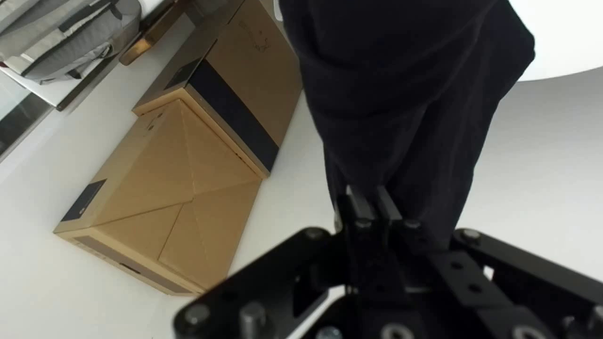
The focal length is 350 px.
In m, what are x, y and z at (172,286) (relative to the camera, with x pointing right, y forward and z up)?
(-0.477, 1.286, -0.434)

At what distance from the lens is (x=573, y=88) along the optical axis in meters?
0.995

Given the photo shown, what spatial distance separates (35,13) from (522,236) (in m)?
1.543

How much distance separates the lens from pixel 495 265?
0.363 ft

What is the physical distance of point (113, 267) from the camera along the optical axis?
1288 mm

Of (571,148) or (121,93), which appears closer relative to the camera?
(571,148)

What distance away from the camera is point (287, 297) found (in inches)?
3.99

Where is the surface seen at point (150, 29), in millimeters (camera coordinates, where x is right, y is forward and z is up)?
(-465, 1065, 433)

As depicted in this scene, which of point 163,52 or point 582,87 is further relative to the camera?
point 163,52

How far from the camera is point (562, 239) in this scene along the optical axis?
0.781 meters

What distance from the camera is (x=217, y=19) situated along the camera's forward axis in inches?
63.04

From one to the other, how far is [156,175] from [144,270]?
1.117 ft

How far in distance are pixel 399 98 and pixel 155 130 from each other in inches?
47.19

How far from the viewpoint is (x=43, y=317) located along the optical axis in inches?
43.73

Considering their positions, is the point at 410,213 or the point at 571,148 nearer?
the point at 410,213

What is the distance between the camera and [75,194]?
122.7cm

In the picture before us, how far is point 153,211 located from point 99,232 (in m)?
0.175

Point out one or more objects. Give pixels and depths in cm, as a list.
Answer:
- black garment (391, 84): 13.5 cm
